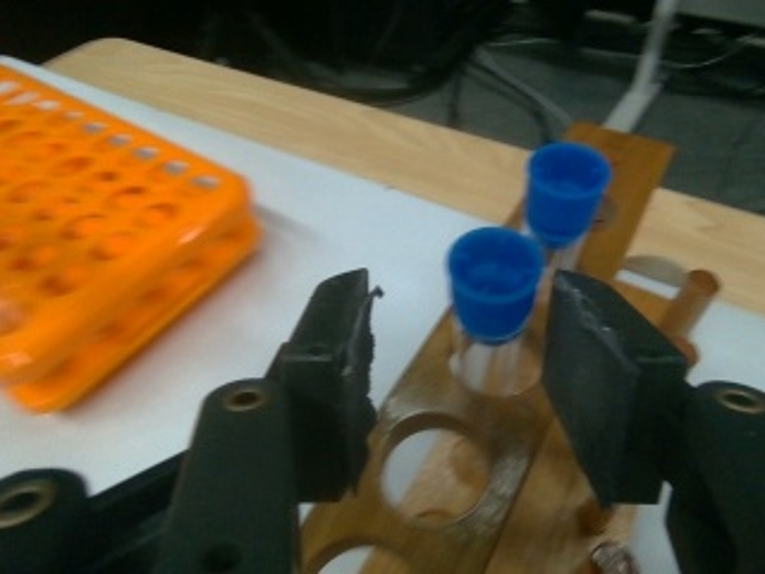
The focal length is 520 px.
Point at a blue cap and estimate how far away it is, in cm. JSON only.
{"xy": [496, 257], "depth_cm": 9.2}
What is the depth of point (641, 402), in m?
0.069
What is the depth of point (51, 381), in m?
0.199
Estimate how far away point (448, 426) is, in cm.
11.5
